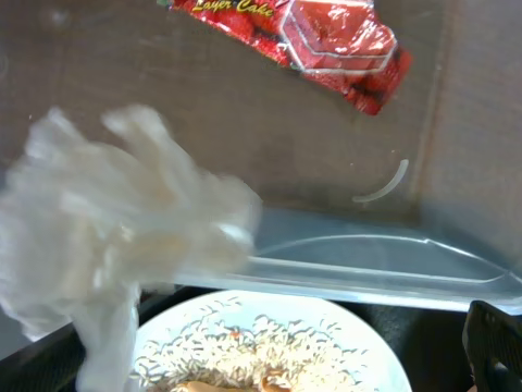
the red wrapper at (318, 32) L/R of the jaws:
right
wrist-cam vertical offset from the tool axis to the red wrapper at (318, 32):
6.9 centimetres up
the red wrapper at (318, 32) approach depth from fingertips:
11.9 centimetres
